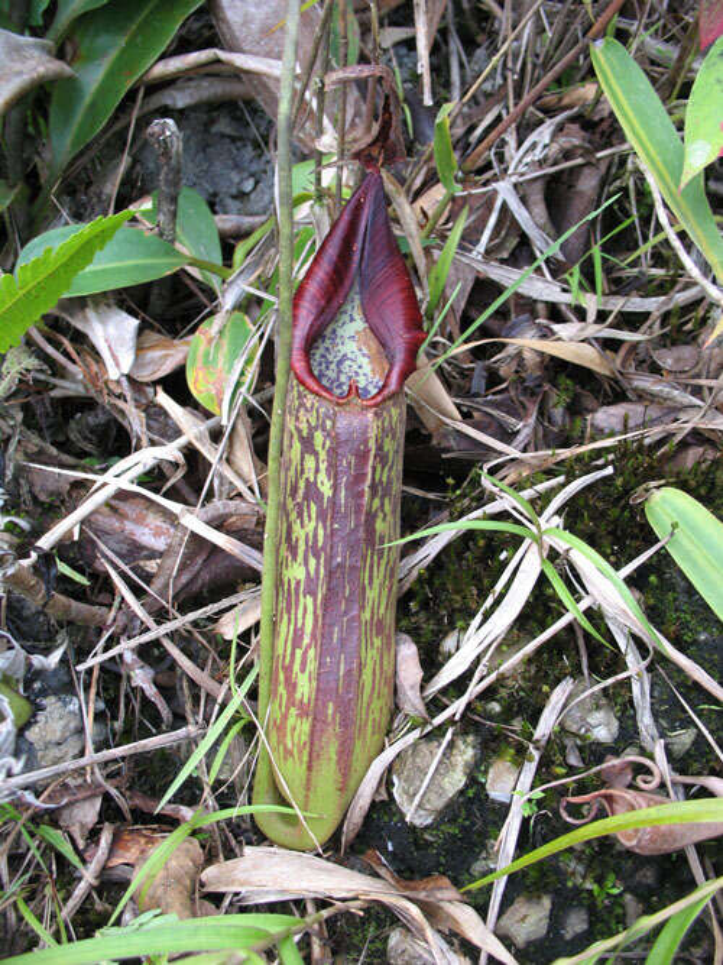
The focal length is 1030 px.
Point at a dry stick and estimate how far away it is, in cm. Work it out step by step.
Location: (167, 174)
Endpoints: (165, 117), (169, 243)
Size in pixels = √((169 - 165)² + (243 - 117)²) = 126 px
True size ≈ 4.7 cm
Distance = focal length × true size / size in pixels = 1030 × 4.7 / 126 = 38.4 cm
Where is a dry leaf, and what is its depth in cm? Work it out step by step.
Location: (408, 677)
Endpoints: (402, 634), (414, 716)
Size in pixels = √((414 - 402)² + (716 - 634)²) = 83 px
True size ≈ 2.9 cm
Distance = focal length × true size / size in pixels = 1030 × 2.9 / 83 = 36.0 cm
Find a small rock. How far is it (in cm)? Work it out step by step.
Location: (438, 780)
Endpoints: (401, 809), (470, 734)
Size in pixels = √((470 - 401)² + (809 - 734)²) = 102 px
True size ≈ 3.5 cm
Distance = focal length × true size / size in pixels = 1030 × 3.5 / 102 = 35.3 cm
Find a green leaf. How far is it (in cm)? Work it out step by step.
Location: (113, 259)
Endpoints: (20, 255), (187, 261)
Size in pixels = √((187 - 20)² + (261 - 255)²) = 167 px
True size ≈ 6.4 cm
Distance = focal length × true size / size in pixels = 1030 × 6.4 / 167 = 39.5 cm
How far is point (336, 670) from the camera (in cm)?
33.7
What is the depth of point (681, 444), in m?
0.38
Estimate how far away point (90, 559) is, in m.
0.39
